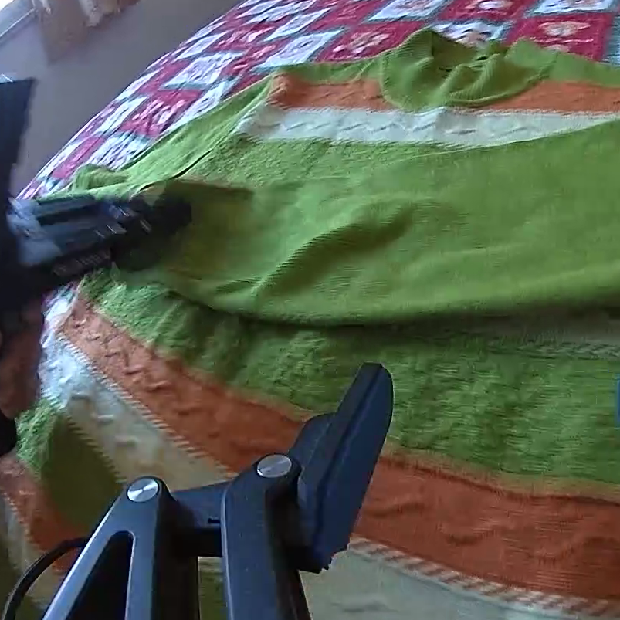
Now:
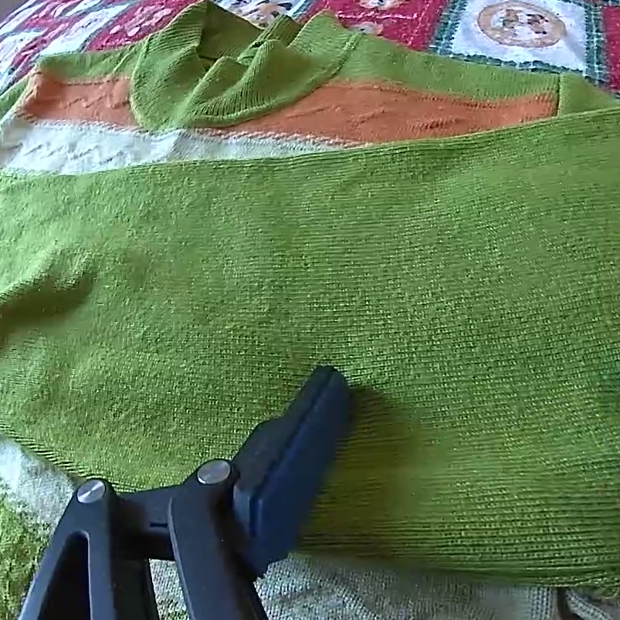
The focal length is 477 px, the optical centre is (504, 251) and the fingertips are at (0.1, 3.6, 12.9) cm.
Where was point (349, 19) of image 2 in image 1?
[542, 43]
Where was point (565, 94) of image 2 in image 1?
out of view
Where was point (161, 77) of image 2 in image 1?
[408, 79]
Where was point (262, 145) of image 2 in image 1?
[506, 116]
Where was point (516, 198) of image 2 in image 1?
out of view
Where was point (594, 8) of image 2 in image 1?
out of view
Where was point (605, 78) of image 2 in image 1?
out of view
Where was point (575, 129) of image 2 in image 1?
out of view
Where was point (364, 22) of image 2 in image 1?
[553, 44]
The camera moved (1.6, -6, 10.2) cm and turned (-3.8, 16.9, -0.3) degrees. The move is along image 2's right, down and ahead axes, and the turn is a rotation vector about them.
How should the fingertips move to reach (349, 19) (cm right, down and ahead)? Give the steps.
Same point in image 1: (542, 43)
Lens distortion: too large to triangulate
Depth by eye ≈ 24.2 cm
Right of the camera ≈ -9.0 cm
Down from the camera ≈ -13.4 cm
Offset = (right, down, depth) − fingertips = (-9.0, -13.4, 24.2) − (0.1, 3.6, 12.9) = (-9.1, -17.0, 11.3) cm
If I closed now, would that point be between the fingertips? no
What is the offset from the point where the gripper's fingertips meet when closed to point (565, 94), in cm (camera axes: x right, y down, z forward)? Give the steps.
Same point in image 1: out of view, so can't triangulate
Depth by eye ≈ 18.6 cm
Right of the camera ≈ 2.5 cm
Down from the camera ≈ -6.4 cm
Offset = (right, down, depth) − fingertips = (2.5, -6.4, 18.6) − (0.1, 3.6, 12.9) = (2.4, -10.0, 5.7) cm
If I closed now, would that point be between the fingertips? no
